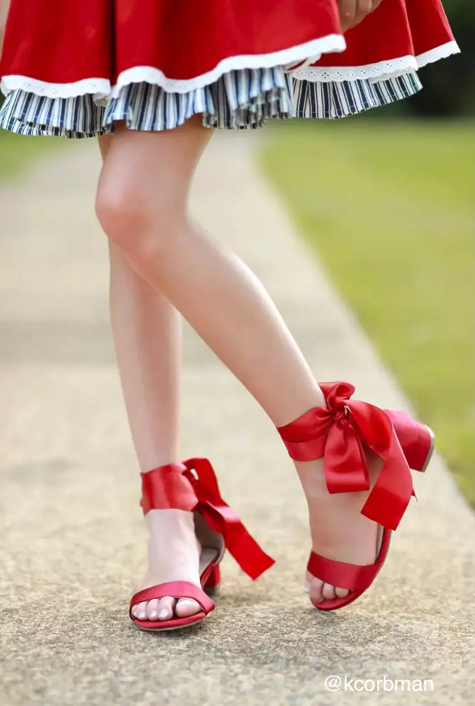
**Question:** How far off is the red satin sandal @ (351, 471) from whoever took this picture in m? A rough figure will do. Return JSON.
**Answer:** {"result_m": 1.7}

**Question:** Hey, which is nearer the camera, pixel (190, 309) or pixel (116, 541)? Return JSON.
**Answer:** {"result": "pixel (190, 309)"}

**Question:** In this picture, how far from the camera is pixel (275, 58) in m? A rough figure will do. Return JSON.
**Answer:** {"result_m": 1.6}

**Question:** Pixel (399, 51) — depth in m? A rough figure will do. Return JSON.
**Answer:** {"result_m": 1.7}

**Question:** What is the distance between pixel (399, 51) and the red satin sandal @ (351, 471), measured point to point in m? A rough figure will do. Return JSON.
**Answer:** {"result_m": 0.5}

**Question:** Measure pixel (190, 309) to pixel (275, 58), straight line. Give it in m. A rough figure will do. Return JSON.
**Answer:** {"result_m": 0.3}

